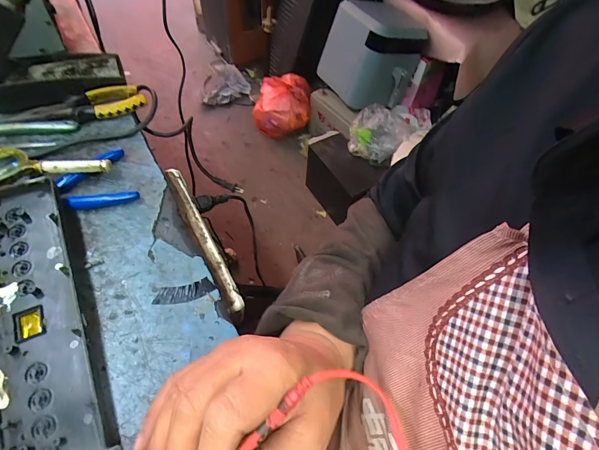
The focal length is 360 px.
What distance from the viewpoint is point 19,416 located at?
0.876 feet

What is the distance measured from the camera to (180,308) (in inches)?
13.07

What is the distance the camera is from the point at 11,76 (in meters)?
0.46

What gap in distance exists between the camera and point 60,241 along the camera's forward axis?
0.34 meters

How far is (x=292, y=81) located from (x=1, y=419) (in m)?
1.51

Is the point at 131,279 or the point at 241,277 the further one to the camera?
the point at 241,277

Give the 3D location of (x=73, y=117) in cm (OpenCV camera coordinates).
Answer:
(-28.6, -13.5, 45.3)

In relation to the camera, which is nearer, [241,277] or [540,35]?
[540,35]

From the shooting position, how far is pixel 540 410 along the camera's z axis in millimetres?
157

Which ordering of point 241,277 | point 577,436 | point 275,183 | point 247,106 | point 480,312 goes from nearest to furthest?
point 577,436, point 480,312, point 241,277, point 275,183, point 247,106

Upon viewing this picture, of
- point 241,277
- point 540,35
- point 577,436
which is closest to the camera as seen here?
point 577,436

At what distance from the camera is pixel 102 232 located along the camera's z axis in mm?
372

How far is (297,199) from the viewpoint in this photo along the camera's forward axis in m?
1.41

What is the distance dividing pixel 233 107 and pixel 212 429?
1711mm

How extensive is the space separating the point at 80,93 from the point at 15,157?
0.12 metres

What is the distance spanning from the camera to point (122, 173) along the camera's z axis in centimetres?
41.8

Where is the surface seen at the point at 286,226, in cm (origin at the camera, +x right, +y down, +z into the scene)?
(-5.0, 0.6, 137.5)

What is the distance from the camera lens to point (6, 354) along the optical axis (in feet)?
0.94

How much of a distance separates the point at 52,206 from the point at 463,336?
38.0 centimetres

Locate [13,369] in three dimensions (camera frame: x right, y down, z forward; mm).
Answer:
(-225, 114, 283)

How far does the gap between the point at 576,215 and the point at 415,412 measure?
15.0 centimetres

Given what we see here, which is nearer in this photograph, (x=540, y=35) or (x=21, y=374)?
(x=540, y=35)

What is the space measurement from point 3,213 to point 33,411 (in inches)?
7.61
